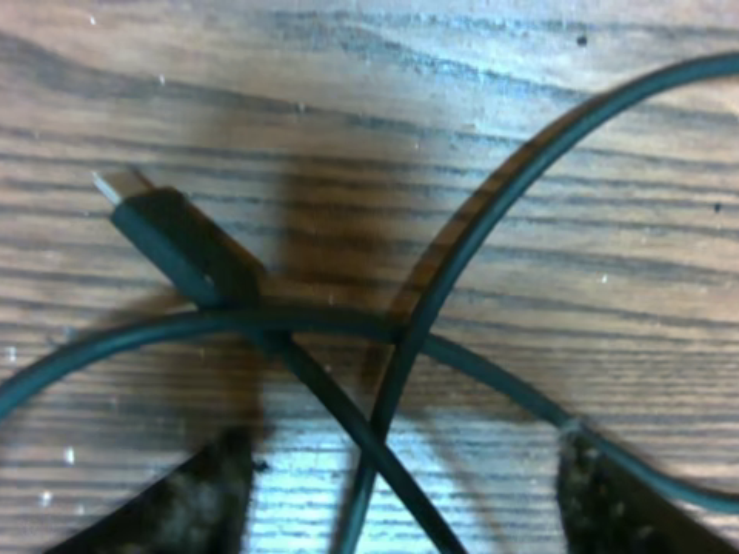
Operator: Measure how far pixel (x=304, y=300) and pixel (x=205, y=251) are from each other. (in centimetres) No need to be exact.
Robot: 2 centimetres.
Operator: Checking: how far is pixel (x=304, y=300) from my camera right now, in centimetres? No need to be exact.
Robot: 10 centimetres.
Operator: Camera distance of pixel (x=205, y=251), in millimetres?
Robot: 93 millimetres.
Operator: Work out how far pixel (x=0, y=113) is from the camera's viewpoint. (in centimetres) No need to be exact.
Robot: 9 centimetres.
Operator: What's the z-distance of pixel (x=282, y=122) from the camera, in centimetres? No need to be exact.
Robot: 9 centimetres.
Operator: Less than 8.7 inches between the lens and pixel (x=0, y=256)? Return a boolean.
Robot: True
